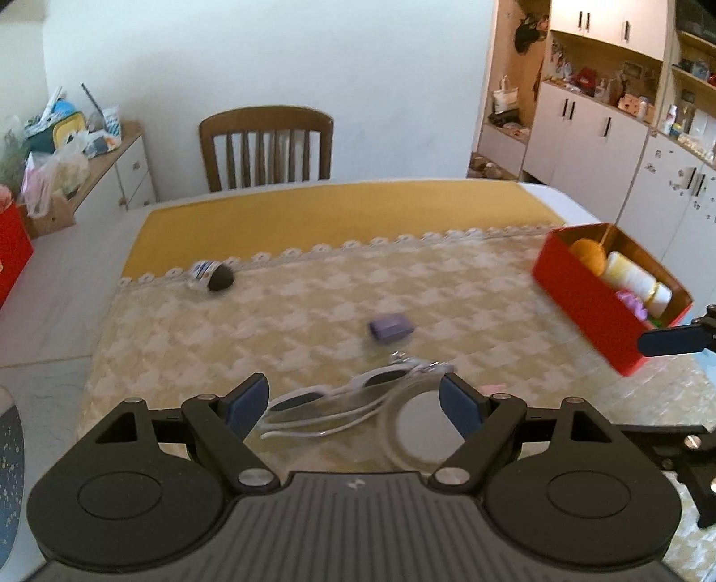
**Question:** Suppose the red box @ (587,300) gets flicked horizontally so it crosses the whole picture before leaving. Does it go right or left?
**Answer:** left

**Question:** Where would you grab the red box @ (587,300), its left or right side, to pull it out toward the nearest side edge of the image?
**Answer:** right

